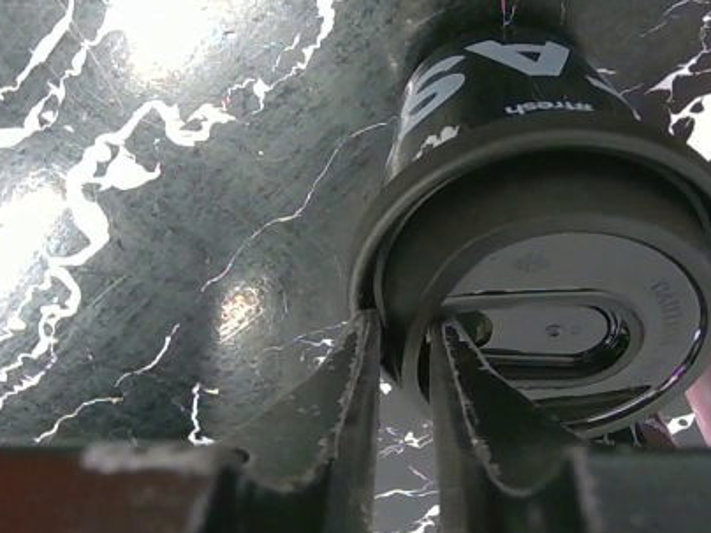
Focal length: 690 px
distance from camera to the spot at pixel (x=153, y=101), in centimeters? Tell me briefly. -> It's 22.9 cm away.
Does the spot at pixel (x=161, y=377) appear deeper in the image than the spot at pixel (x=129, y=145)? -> yep
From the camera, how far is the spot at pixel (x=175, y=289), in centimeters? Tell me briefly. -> 28.4 cm, roughly.
